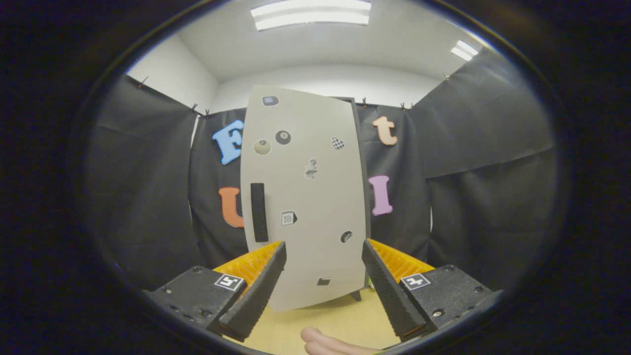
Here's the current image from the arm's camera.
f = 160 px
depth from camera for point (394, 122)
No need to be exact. 113 centimeters
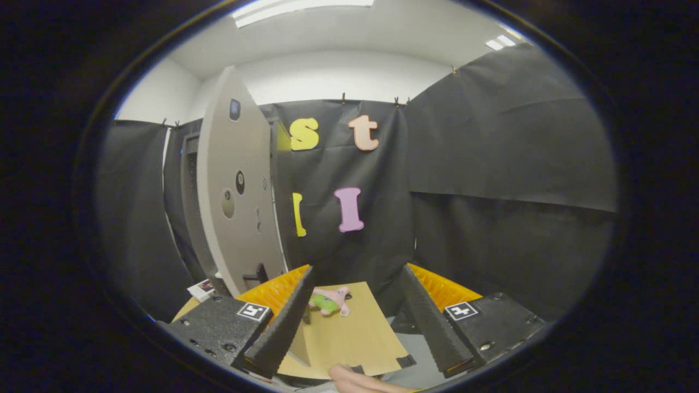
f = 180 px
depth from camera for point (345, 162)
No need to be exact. 105 centimeters
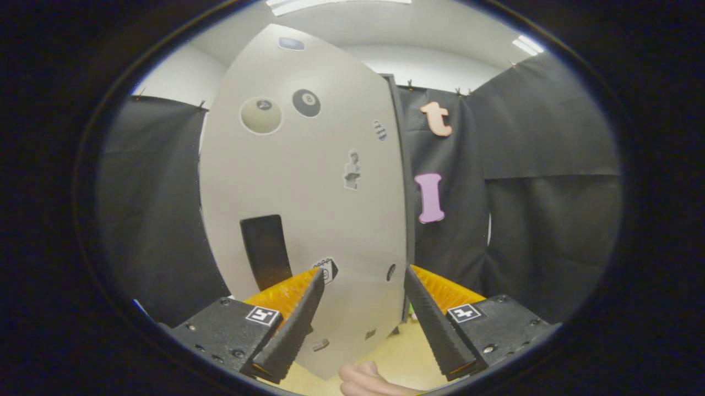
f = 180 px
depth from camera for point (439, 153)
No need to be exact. 91 centimeters
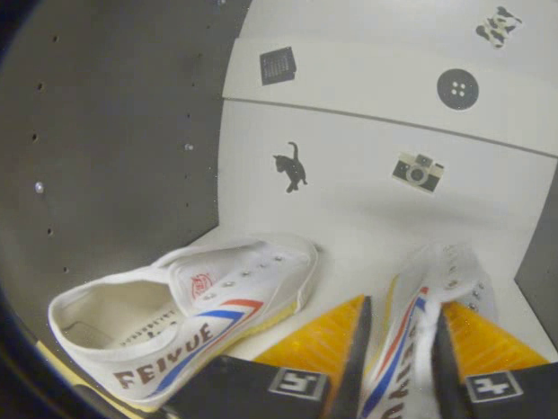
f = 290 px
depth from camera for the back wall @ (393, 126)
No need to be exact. 21 centimeters
